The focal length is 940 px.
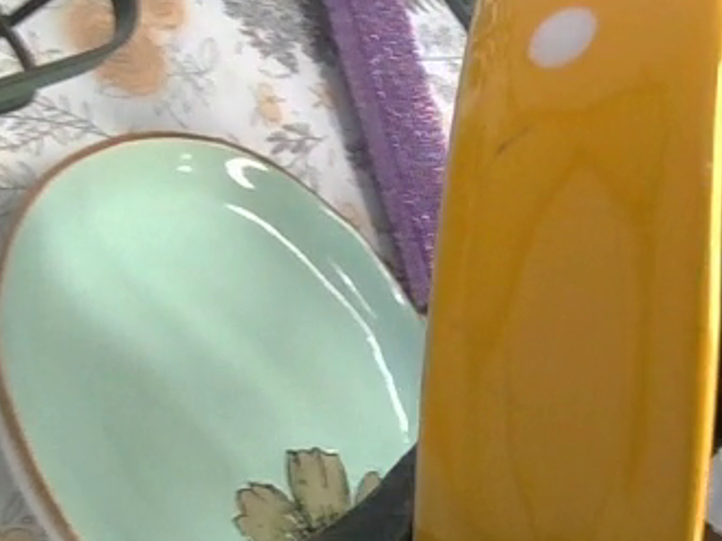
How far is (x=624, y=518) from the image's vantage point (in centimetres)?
7.1

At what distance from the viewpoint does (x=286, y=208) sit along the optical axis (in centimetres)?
40.8

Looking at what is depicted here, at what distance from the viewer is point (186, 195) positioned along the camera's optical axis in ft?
1.237

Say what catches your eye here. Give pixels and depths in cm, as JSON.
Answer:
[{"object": "purple cylinder", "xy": [378, 81], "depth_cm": 49.1}, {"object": "pale green floral plate", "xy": [203, 367], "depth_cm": 35.4}]

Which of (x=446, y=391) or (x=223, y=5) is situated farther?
(x=223, y=5)

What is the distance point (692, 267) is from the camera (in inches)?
2.79

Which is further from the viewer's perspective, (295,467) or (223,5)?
(223,5)

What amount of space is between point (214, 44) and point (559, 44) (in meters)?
0.397

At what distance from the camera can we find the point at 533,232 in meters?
0.077

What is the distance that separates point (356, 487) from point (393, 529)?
0.928 feet

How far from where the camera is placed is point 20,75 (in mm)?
221

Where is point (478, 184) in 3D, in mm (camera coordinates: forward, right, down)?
(81, 10, -7)

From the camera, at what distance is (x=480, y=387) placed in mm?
78

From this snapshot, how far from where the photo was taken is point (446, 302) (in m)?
0.082

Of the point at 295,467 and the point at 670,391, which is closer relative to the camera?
the point at 670,391

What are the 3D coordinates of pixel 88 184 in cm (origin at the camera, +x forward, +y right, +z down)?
(33.6, -8.7, -2.8)
